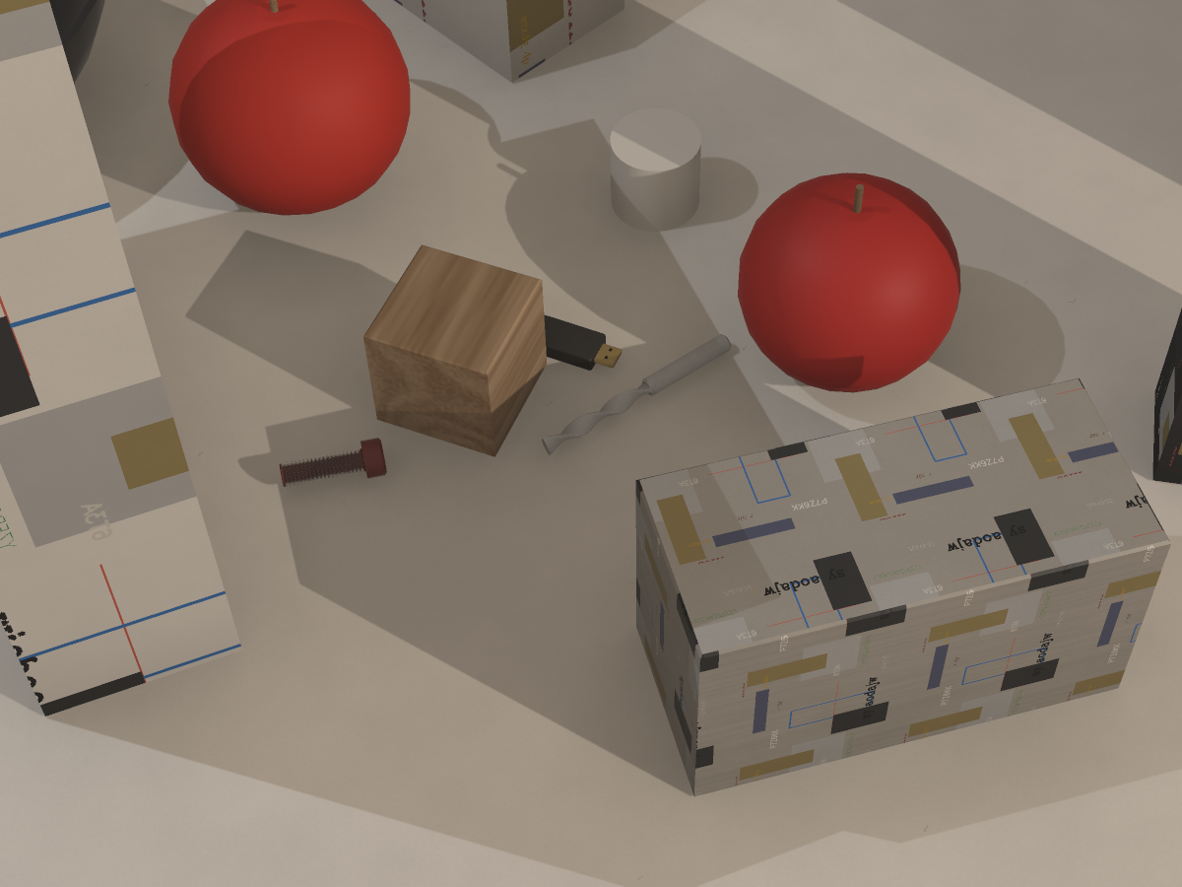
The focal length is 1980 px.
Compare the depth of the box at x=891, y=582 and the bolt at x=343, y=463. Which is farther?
The bolt is the farther one.
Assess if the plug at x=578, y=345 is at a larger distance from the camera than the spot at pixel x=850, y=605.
Yes
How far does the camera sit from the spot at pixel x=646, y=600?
It's roughly 57.3 cm from the lens.
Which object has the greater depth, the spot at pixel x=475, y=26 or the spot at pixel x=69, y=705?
The spot at pixel x=475, y=26 is deeper.
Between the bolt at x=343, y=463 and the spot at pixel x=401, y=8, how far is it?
~23.5 cm
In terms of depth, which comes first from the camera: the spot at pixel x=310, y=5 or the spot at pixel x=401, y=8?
I'd say the spot at pixel x=310, y=5.
